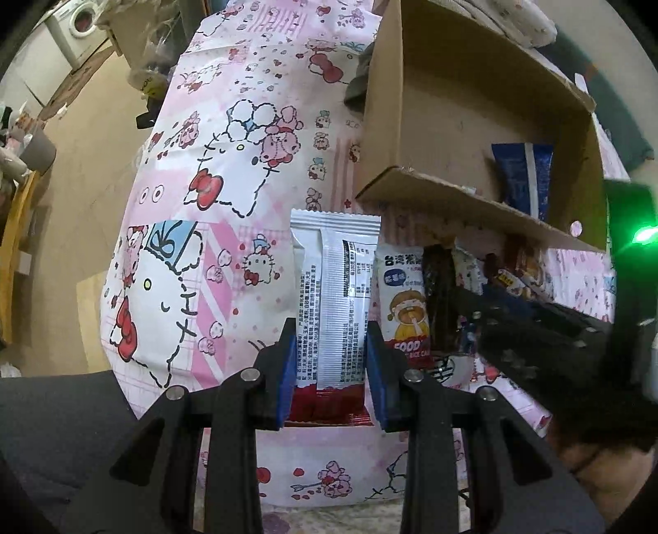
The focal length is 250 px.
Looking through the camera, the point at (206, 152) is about 203 mm away.
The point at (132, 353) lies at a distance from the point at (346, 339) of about 181 mm.
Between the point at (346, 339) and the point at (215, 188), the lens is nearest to the point at (346, 339).
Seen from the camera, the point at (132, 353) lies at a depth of 152 mm.
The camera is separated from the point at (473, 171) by 224 mm.
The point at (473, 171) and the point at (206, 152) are 270 mm apart.
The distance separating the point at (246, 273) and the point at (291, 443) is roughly 137 mm.
